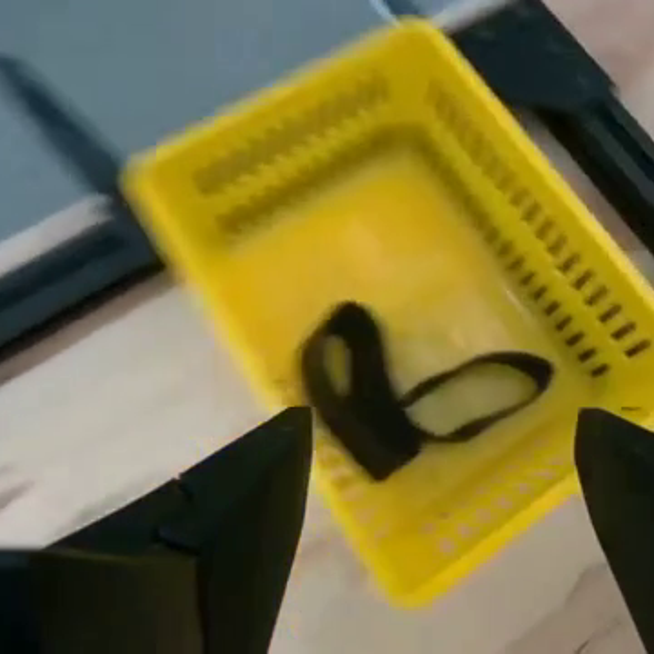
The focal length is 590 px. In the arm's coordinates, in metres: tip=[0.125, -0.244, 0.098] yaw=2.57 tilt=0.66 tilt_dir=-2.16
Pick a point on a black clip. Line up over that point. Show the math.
Black clip: at (358, 391)
Going straight down, the gripper lands at: (415, 469)
Gap right in the picture: about -0.020 m
Gap up in the picture: about 0.025 m
Picture right, in the arm's axes = (cos(yaw), sin(yaw)) = (cos(2.57), sin(2.57)) = (-0.841, 0.541)
Picture up, in the arm's axes = (-sin(yaw), cos(yaw)) = (-0.541, -0.841)
Move = gap right * picture right + gap up * picture up = -0.020 * (-0.841, 0.541) + 0.025 * (-0.541, -0.841) = (0.003, -0.032) m
Goal = tip + move = (0.125, -0.244) + (0.003, -0.032) = (0.128, -0.276) m
Length of the move = sqrt(0.003^2 + (-0.032)^2) = 0.032 m
Lined up to begin with (within 0.02 m)? 0.032 >= 0.02, so no
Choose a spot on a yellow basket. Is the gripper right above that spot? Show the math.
Yellow basket: at (426, 309)
Going straight down, the gripper lands at: (415, 469)
Gap right in the picture: about 0.005 m
Gap up in the picture: about 0.061 m
Picture right, in the arm's axes = (cos(yaw), sin(yaw)) = (cos(2.57), sin(2.57)) = (-0.841, 0.541)
Picture up, in the arm's axes = (-sin(yaw), cos(yaw)) = (-0.541, -0.841)
Move = gap right * picture right + gap up * picture up = 0.005 * (-0.841, 0.541) + 0.061 * (-0.541, -0.841) = (-0.037, -0.049) m
Goal = tip + move = (0.125, -0.244) + (-0.037, -0.049) = (0.088, -0.293) m
Length of the move = sqrt((-0.037)^2 + (-0.049)^2) = 0.061 m
Lined up (within 0.02 m)? 0.061 >= 0.02, so no
